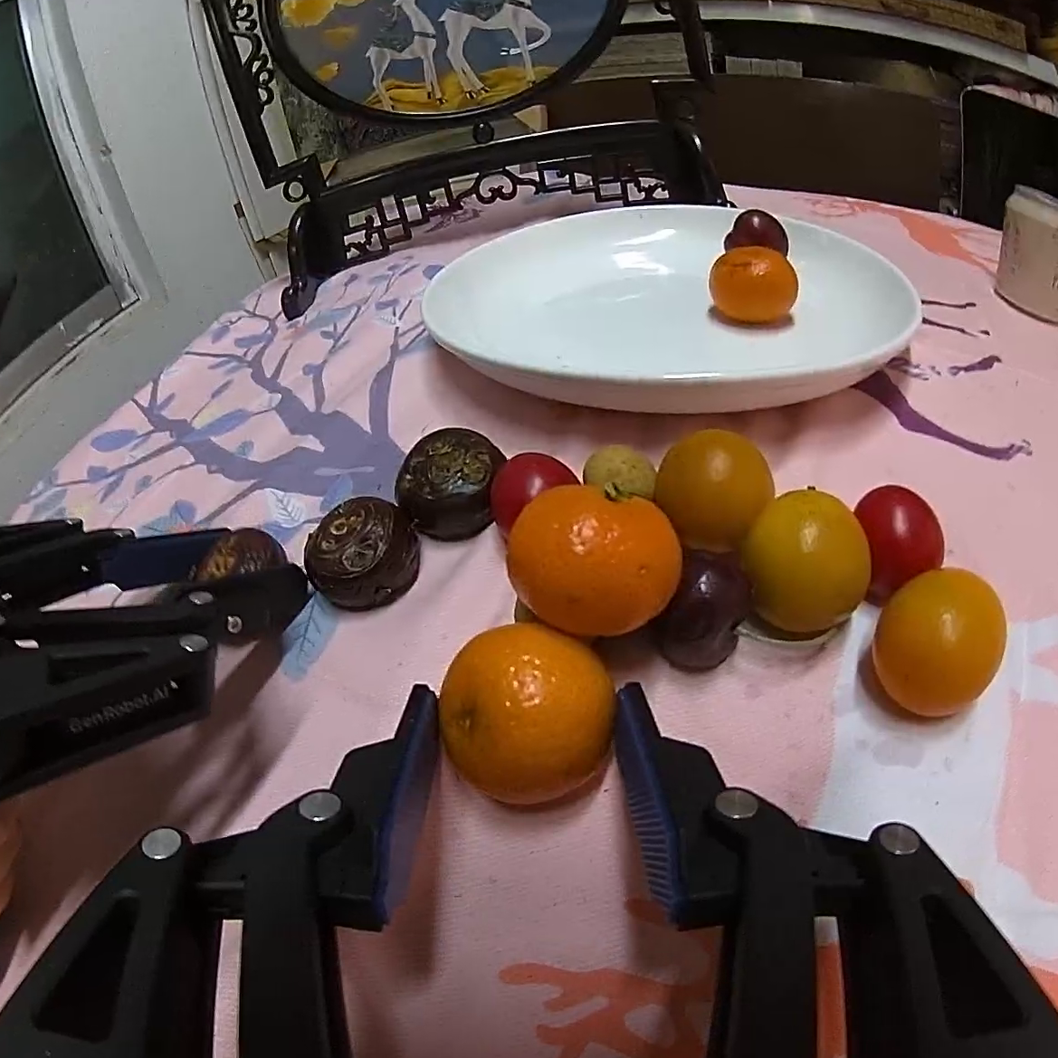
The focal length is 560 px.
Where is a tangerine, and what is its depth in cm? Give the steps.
Location: (591, 558)
Endpoints: (508, 561), (681, 561)
Size in the image = 681 − 508 = 173 px
Physical size ≈ 3.7 cm
Distance from the camera = focal length × physical size / size in the image = 560 × 3.7 / 173 = 12.0 cm
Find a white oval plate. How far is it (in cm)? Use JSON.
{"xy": [586, 309], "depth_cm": 28.8}
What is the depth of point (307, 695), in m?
0.158
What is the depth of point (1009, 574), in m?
0.133
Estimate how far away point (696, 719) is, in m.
0.132
